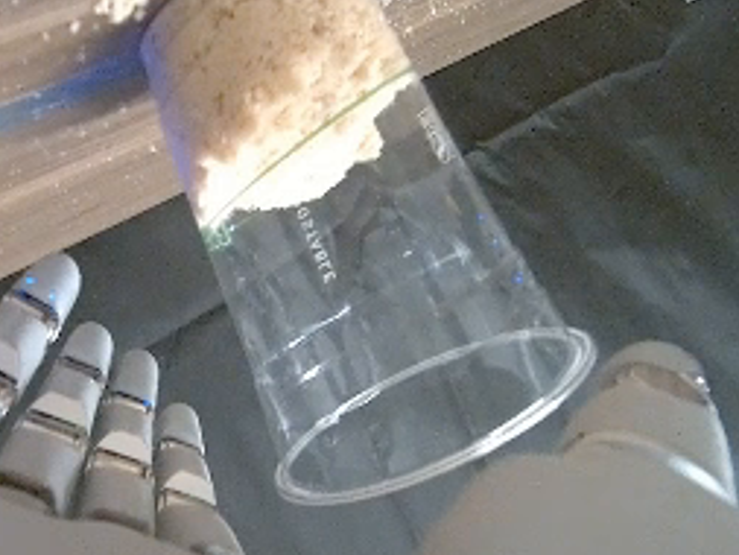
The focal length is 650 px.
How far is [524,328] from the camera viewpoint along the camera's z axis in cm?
17.3

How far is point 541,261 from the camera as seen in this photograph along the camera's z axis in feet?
2.196

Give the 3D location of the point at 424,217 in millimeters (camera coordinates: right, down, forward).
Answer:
(12, -13, 171)

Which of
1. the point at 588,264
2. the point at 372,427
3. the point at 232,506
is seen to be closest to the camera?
the point at 372,427

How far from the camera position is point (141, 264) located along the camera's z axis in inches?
18.01

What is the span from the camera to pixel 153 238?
46.5cm

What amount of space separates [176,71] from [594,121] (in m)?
0.629

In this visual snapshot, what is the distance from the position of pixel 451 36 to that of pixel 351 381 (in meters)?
0.369

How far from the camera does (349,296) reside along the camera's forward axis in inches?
6.54

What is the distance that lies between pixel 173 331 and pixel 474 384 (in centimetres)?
34.1

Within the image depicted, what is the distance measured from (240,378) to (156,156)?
21.3cm

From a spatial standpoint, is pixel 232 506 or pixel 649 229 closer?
pixel 232 506

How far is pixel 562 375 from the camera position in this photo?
0.173m

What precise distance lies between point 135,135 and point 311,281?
0.136 m

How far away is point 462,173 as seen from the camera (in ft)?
0.600

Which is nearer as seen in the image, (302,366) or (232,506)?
(302,366)

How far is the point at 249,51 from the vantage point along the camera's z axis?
0.158 meters

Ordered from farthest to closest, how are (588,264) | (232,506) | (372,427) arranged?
(588,264) → (232,506) → (372,427)

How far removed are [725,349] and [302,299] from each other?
72.7 centimetres

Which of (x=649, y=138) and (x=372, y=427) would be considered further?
(x=649, y=138)

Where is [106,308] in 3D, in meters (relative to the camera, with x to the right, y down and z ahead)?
(-0.187, 0.019, 0.438)

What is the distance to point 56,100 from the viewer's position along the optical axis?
7.01 inches

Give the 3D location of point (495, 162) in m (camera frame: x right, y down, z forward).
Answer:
(0.104, -0.092, 0.657)
